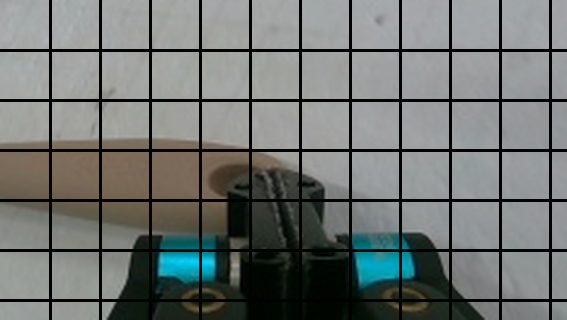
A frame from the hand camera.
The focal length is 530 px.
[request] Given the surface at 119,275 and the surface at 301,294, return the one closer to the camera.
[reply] the surface at 301,294
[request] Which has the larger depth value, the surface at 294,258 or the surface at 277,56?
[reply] the surface at 277,56
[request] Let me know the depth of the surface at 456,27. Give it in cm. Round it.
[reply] 12 centimetres
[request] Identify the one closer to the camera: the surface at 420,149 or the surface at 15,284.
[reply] the surface at 420,149
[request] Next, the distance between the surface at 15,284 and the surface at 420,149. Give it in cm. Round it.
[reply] 11 centimetres
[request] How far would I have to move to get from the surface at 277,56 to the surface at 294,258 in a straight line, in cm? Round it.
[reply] 7 centimetres
